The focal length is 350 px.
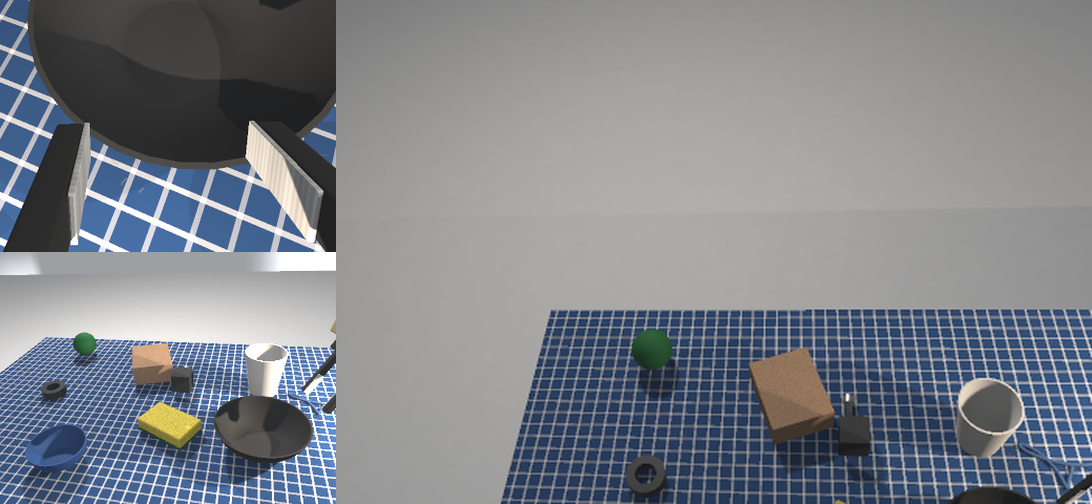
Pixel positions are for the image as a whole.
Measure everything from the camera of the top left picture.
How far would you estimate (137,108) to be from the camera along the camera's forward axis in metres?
0.206

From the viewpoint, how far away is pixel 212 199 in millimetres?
206

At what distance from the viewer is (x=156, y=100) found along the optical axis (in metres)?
0.213

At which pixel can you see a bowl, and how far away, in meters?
[190, 27], 0.229 meters

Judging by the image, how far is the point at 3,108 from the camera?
0.682 feet

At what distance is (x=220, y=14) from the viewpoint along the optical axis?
9.18 inches

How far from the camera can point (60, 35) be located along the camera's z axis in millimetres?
192
